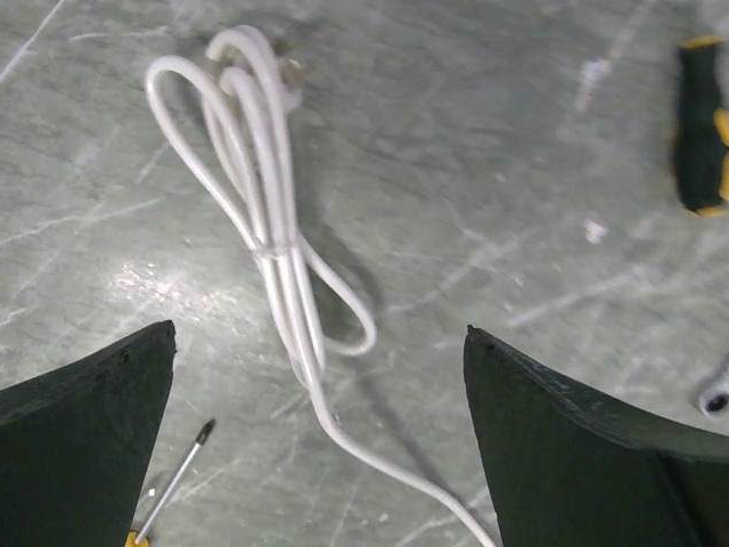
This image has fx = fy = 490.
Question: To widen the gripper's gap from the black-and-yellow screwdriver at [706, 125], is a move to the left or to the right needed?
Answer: left

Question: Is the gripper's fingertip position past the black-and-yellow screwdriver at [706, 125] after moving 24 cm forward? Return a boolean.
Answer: true

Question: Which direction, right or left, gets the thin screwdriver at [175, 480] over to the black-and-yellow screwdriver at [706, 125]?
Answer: right

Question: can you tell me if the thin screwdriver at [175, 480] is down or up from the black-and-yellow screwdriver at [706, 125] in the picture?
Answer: down

